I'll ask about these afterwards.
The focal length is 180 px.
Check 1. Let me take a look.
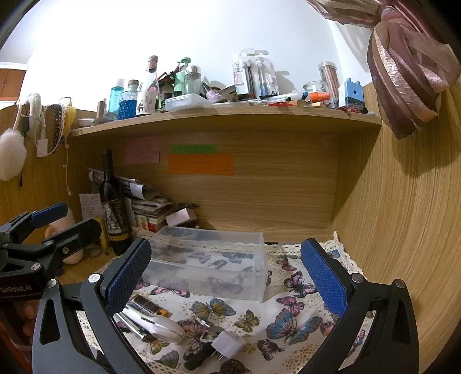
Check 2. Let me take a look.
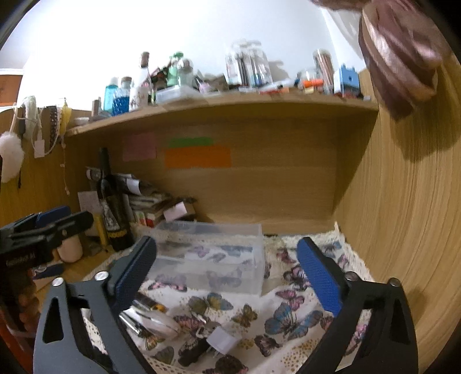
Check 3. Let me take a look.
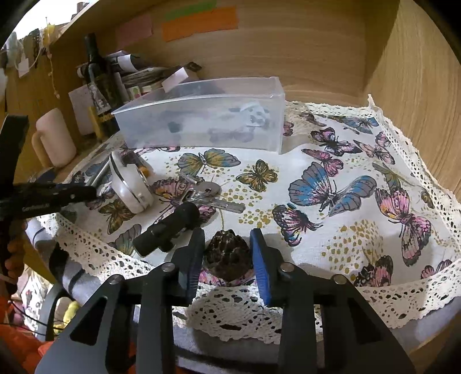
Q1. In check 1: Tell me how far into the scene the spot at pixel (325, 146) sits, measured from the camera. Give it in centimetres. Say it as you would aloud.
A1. forty-five centimetres

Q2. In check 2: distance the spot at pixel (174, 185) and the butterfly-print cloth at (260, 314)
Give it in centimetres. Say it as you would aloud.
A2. forty-four centimetres

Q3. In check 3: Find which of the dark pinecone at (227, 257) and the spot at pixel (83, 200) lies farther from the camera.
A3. the spot at pixel (83, 200)

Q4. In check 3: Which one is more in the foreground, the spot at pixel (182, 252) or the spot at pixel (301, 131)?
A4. the spot at pixel (182, 252)

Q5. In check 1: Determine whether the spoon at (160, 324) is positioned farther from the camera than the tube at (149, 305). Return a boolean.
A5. false

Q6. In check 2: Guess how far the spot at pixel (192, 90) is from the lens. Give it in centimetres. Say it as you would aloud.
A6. twenty-six centimetres

